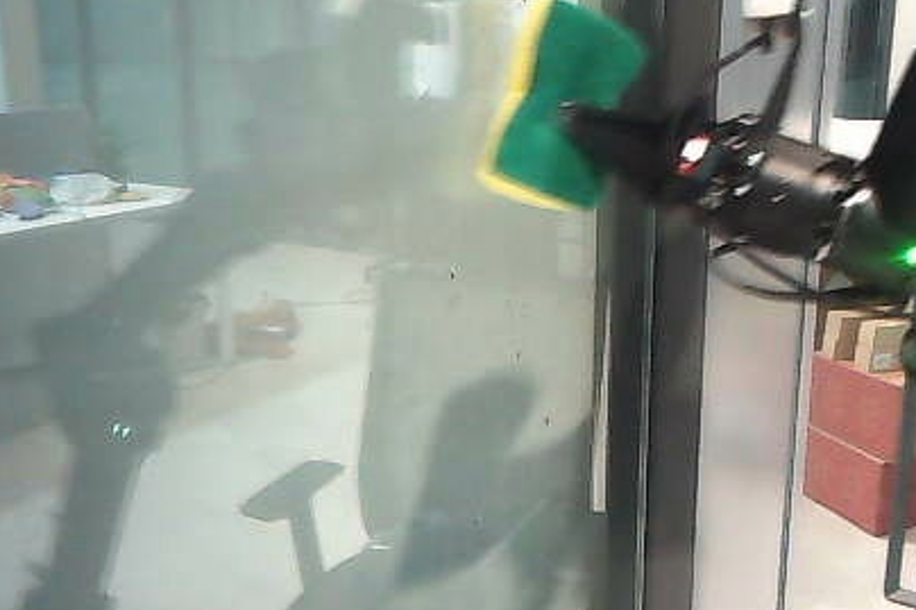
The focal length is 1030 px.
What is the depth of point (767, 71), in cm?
76.4
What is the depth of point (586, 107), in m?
0.550
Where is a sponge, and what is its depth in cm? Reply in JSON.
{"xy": [577, 55], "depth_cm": 56.0}
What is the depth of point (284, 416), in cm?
68.0
